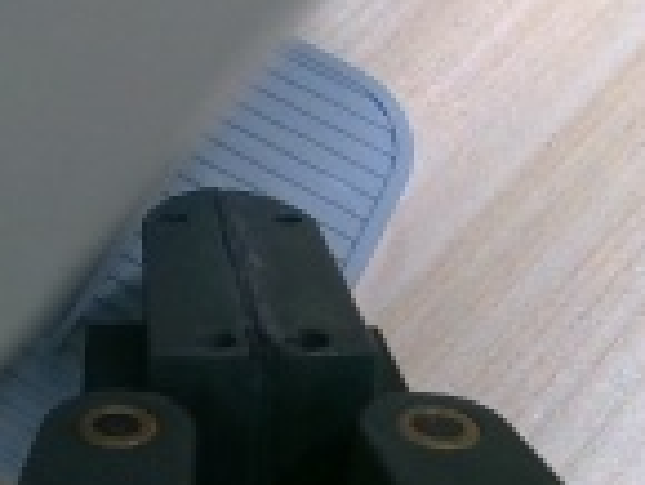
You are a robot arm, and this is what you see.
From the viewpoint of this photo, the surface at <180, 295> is 84 millimeters away.
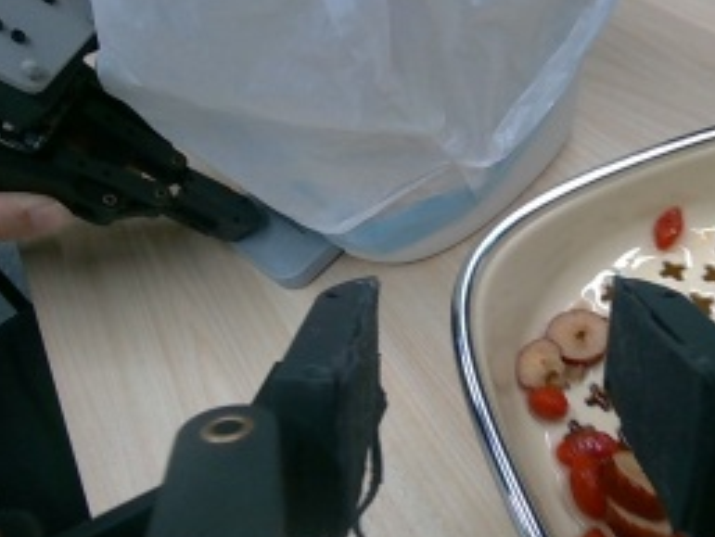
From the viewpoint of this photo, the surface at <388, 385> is 269 millimeters away.
